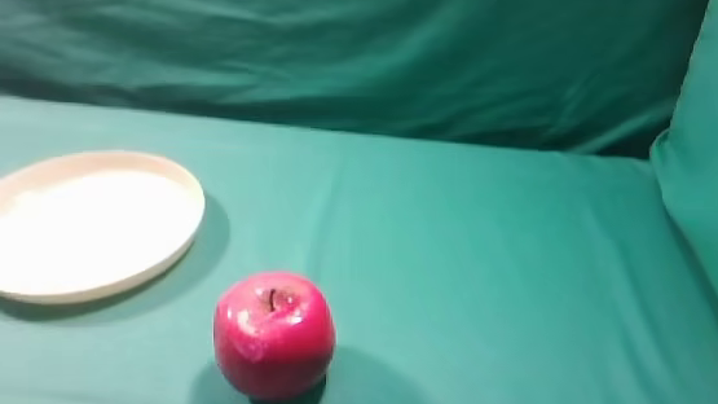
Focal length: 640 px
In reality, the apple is 72 millimetres wide.
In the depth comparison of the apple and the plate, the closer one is the apple.
